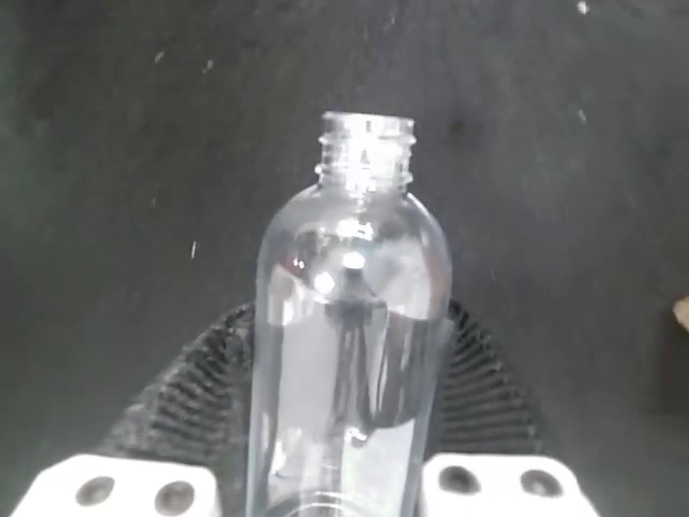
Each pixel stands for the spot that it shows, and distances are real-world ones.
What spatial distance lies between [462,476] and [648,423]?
0.407 ft

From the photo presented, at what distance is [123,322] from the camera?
16.4 centimetres

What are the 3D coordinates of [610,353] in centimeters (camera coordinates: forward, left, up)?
(15.7, -8.7, -3.2)

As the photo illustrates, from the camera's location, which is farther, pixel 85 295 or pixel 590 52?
pixel 85 295

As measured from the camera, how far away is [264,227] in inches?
5.88

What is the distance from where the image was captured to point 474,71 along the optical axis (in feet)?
0.424

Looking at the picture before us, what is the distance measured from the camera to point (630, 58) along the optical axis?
12.6 centimetres

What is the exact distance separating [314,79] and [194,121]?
36mm

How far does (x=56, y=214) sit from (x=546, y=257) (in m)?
0.149

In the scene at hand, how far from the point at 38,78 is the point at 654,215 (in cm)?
17.8

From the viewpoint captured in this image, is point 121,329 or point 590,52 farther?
point 121,329

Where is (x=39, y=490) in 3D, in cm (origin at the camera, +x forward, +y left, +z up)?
(7.2, 4.4, -3.5)

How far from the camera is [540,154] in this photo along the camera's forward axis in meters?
0.136

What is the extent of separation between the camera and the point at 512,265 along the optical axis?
0.148m

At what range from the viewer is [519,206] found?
142mm

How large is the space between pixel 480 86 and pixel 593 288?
0.071 m

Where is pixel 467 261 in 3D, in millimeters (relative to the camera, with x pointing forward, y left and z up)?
(148, -39, -2)

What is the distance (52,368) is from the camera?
172mm

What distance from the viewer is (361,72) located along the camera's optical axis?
0.431 feet

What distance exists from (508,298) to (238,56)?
10.6 cm
